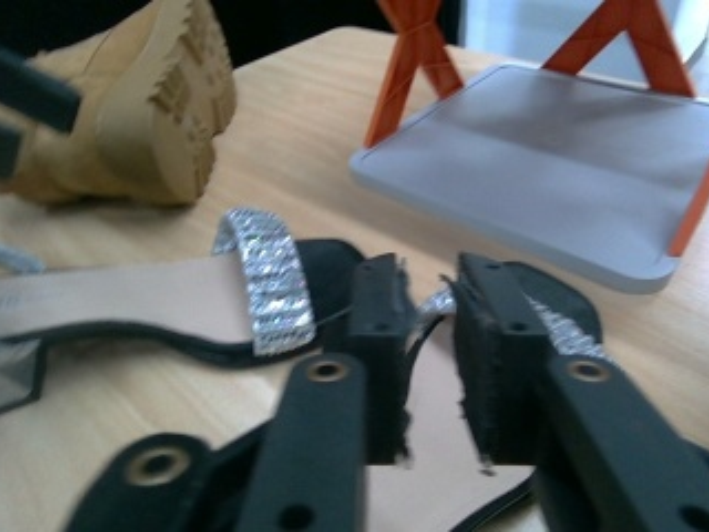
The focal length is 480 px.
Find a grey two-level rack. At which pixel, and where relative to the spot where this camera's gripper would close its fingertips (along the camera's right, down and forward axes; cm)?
[583, 156], offset (15.8, -9.0, 24.3)

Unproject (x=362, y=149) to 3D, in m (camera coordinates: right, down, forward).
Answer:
(0.007, -0.095, 0.395)

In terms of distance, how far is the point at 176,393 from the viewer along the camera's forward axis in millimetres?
252

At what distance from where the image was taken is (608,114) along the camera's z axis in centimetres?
39.6

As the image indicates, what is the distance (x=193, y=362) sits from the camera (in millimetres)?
266

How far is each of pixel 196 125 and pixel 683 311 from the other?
365 millimetres

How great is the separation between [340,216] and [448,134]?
128 mm

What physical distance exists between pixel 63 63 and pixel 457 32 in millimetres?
1747

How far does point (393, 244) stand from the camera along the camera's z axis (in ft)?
1.044

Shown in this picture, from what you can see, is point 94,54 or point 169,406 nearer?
point 169,406

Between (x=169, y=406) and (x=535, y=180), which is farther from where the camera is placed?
(x=535, y=180)

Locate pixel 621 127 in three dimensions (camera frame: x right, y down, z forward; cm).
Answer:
(21.8, -11.3, 37.8)

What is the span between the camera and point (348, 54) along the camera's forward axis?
1.954 feet

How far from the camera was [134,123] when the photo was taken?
1.055ft

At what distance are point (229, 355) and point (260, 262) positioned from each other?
5.0cm

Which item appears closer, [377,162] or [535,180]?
[535,180]

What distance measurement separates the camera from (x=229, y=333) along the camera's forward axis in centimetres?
25.8

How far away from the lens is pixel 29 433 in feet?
0.807
